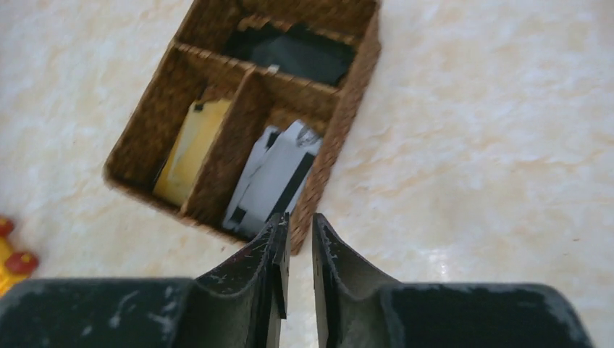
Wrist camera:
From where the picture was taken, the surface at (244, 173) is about 13.3 inches away.
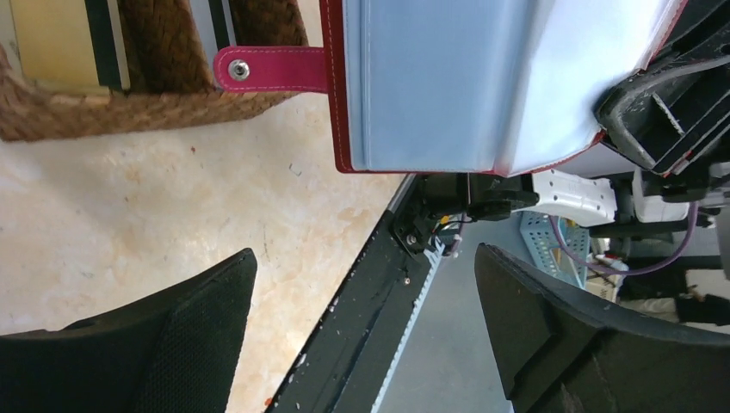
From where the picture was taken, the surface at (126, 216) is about 10.0 inches away.
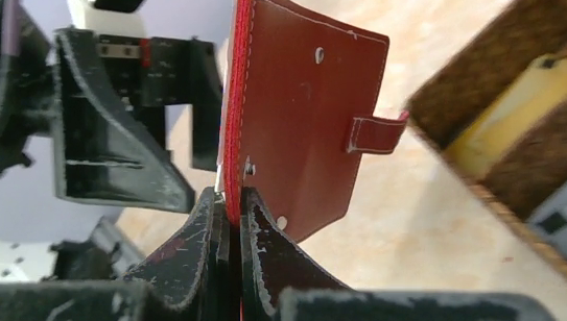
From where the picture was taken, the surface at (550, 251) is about 10.2 inches away.
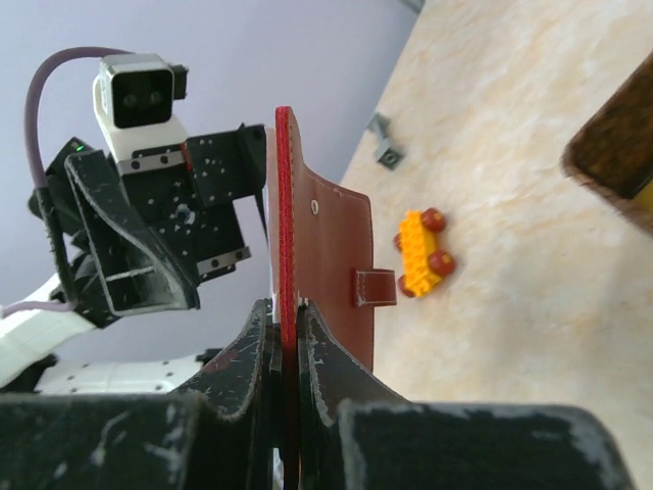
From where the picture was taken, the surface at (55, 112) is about 27.1 inches away.
